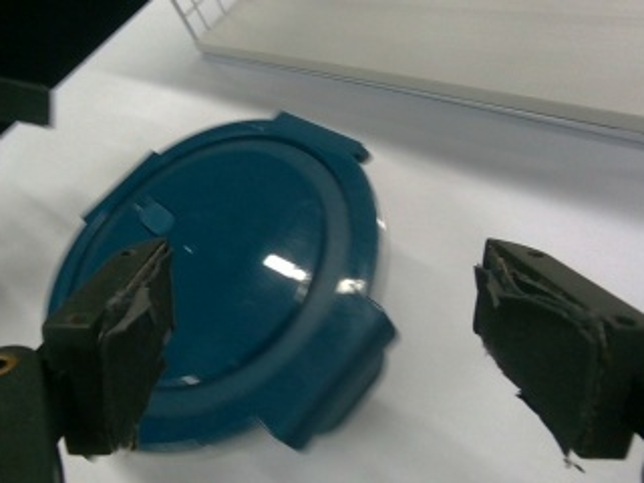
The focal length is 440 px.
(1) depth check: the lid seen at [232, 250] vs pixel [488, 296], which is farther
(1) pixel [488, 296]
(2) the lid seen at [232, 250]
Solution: 2
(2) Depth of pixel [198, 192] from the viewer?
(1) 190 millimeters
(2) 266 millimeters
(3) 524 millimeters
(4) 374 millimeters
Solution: 1
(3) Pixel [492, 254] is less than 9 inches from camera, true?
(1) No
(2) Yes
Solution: 2
